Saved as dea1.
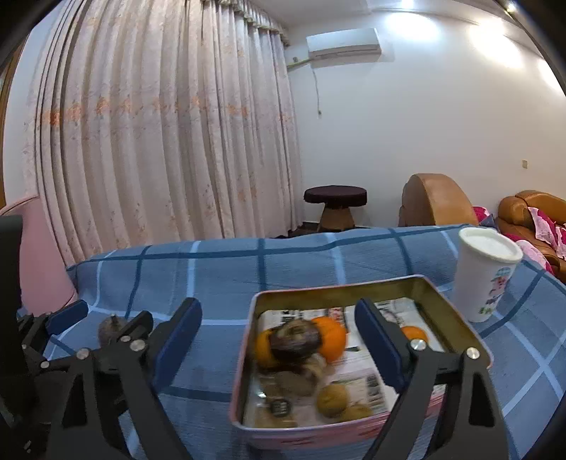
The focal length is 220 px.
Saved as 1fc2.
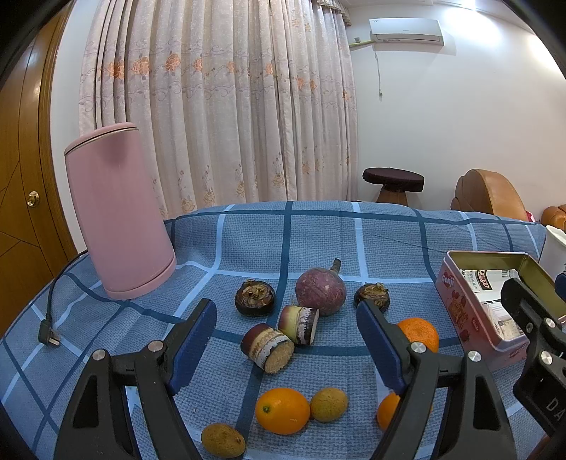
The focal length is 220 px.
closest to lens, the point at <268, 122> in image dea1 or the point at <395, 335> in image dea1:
The point at <395, 335> in image dea1
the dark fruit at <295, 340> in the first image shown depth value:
14cm
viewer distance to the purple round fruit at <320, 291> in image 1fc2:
19cm
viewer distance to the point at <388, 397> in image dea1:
13cm
